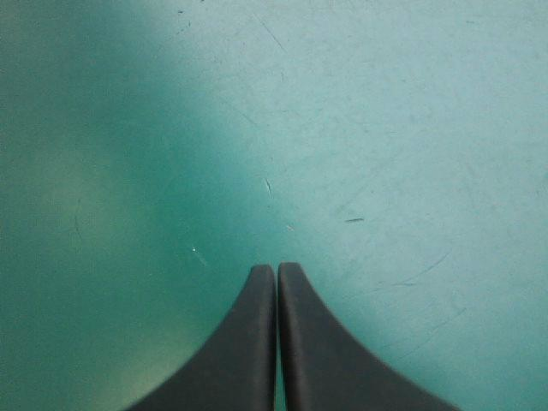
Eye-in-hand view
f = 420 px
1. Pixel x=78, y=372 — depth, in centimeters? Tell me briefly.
Around 21.9 cm.
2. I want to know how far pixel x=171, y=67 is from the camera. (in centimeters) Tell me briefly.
About 26.8 cm.
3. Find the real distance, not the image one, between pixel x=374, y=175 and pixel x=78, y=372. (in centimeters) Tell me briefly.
Around 18.6 cm, point to point.
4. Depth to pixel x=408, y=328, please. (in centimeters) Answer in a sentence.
The depth is 20.5 cm.
